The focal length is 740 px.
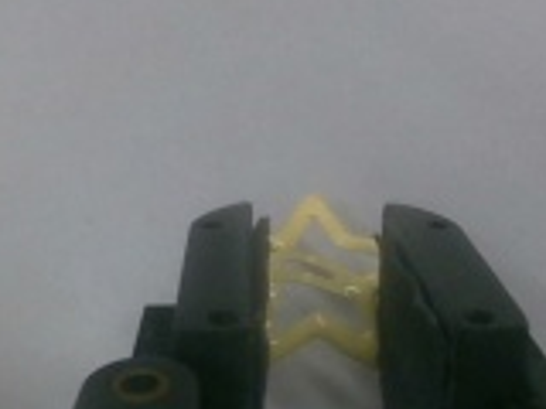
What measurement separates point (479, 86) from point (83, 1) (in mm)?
90

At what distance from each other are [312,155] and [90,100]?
4.8 cm

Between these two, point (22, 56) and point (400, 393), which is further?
point (22, 56)

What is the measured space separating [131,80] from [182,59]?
0.038 feet

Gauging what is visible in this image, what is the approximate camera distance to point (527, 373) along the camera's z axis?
2.76 inches

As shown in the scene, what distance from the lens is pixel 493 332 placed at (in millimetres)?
70

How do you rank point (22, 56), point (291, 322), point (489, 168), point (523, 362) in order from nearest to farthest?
point (523, 362)
point (291, 322)
point (489, 168)
point (22, 56)

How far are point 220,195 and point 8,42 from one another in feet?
0.22

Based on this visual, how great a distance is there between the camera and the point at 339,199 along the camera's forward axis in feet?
0.44

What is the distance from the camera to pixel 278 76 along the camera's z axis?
0.15 meters

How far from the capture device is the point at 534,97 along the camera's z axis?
0.14 meters

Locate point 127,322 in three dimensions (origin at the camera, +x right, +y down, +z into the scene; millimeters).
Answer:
(-24, 20, 124)

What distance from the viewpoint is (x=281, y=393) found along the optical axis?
107 mm

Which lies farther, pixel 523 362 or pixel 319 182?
pixel 319 182

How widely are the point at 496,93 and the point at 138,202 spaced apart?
7.2 cm

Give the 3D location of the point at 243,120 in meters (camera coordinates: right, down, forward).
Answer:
(-0.006, -0.016, 0.146)

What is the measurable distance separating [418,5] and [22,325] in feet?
0.34

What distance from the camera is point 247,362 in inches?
2.86

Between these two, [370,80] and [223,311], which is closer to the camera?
[223,311]

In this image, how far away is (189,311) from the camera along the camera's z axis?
0.247 feet

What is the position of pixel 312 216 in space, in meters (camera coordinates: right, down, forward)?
(0.007, 0.002, 0.126)

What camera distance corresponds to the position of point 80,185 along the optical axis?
0.14m

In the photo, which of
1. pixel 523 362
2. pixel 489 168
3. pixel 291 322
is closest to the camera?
pixel 523 362
